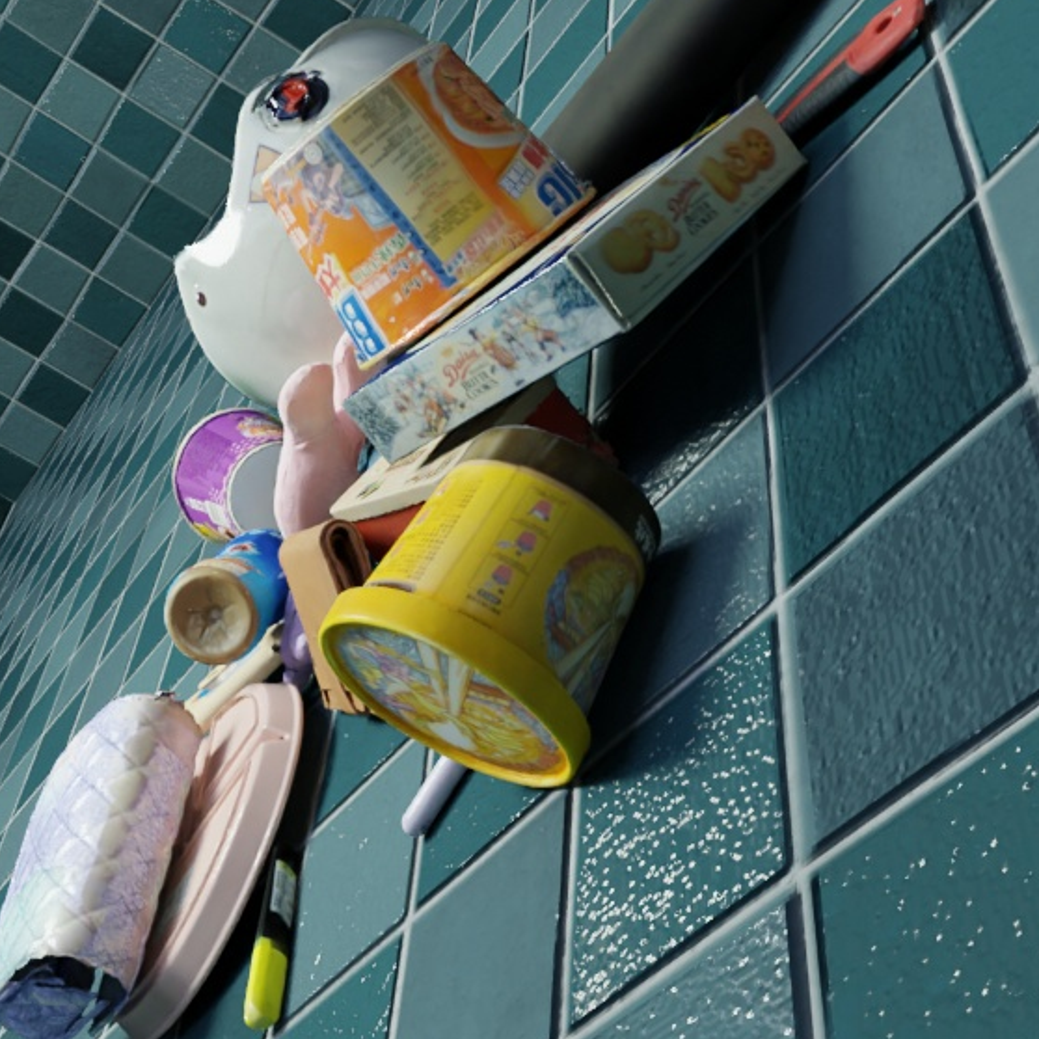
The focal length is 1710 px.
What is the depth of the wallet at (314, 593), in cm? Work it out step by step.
Edge pixels: (310, 527), (366, 712)
Actual size across the line of sight ≈ 10.7 cm
Size in the image = sqrt((366 - 310)^2 + (712 - 527)^2) = 193 px
Depth = focal length * actual size / size in the image = 1710 * 10.7 / 193 = 94.8 cm
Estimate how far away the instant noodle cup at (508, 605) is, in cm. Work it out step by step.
Edge pixels: (581, 444), (429, 749)
Actual size across the line of sight ≈ 14.3 cm
Size in the image = sqrt((581 - 429)^2 + (749 - 444)^2) = 341 px
Depth = focal length * actual size / size in the image = 1710 * 14.3 / 341 = 71.7 cm
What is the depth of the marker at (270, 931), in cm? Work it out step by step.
Edge pixels: (287, 853), (259, 1031)
Actual size across the line of sight ≈ 9.3 cm
Size in the image = sqrt((287 - 259)^2 + (1031 - 853)^2) = 180 px
Depth = focal length * actual size / size in the image = 1710 * 9.3 / 180 = 88.4 cm
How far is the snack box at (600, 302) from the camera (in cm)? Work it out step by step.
Edge pixels: (375, 454), (787, 132)
Actual size across the line of sight ≈ 25.4 cm
Size in the image = sqrt((787 - 375)^2 + (454 - 132)^2) = 523 px
Depth = focal length * actual size / size in the image = 1710 * 25.4 / 523 = 83.0 cm
